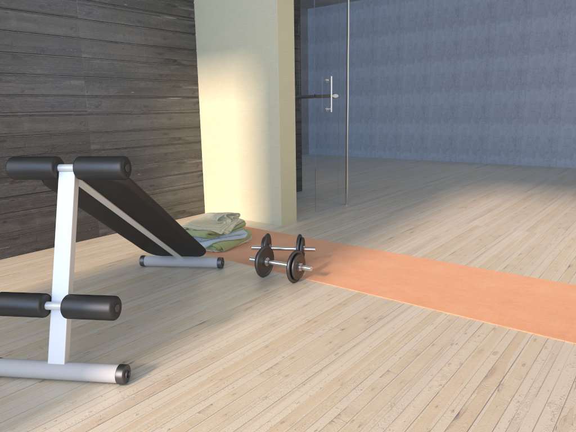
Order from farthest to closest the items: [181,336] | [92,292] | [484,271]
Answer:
1. [484,271]
2. [92,292]
3. [181,336]

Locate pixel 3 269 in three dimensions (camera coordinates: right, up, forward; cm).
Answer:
(-168, -32, 294)

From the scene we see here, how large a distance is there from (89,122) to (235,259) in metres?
1.48

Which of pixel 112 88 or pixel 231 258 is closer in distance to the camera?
pixel 231 258

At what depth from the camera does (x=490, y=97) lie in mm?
7770

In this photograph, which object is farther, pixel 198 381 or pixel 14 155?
pixel 14 155

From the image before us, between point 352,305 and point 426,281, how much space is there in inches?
20.4

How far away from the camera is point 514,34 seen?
7408 mm

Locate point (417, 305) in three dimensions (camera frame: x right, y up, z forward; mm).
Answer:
(599, -412, 2306)

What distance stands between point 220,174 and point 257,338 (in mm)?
2454

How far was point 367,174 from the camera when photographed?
686 cm

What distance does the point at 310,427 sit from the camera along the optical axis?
1.44 m

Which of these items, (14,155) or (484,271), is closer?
(484,271)

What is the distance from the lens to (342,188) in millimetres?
4637

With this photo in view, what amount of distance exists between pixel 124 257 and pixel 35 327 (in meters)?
1.02

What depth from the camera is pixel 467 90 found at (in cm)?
797

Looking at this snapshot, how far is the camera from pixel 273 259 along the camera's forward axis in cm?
279

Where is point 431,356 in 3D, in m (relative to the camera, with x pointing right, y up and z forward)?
(0.53, -0.52, 1.83)

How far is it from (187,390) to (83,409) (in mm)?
318

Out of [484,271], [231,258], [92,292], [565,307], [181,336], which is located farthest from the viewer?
[231,258]

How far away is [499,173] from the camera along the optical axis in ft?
22.1

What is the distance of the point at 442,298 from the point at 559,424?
3.17 ft

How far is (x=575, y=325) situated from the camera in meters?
2.07
